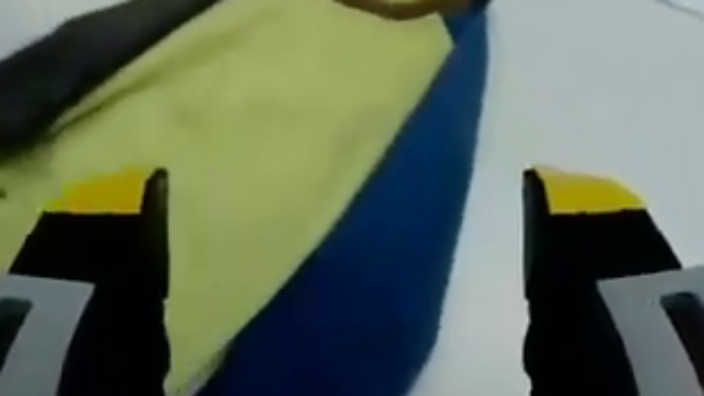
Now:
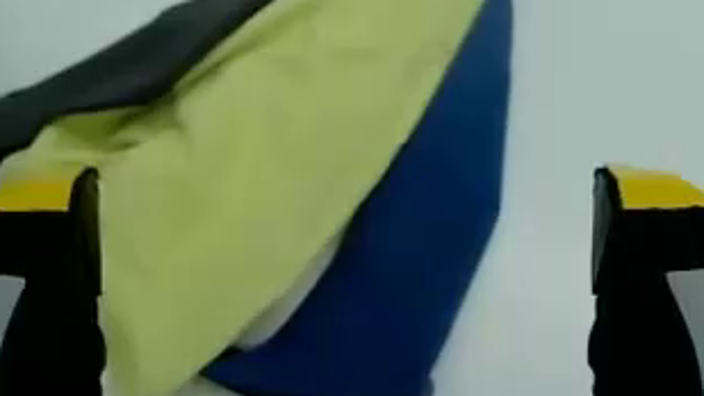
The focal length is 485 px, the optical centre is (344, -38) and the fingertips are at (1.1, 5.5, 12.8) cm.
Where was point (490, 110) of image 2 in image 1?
[450, 184]
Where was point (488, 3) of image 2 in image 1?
[458, 46]
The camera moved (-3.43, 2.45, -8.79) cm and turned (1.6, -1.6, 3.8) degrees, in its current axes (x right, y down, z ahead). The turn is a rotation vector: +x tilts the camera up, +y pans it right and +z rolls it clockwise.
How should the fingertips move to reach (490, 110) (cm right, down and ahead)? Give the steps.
Same point in image 1: (450, 184)
Lens distortion: too large to triangulate
Depth: about 29.0 cm
Right of the camera: about 9.4 cm
Down from the camera: about 9.5 cm
Offset = (right, down, depth) - fingertips = (9.4, 9.5, 29.0) - (1.1, 5.5, 12.8) = (8.3, 4.0, 16.2) cm
If I closed now, would that point be between the fingertips? no
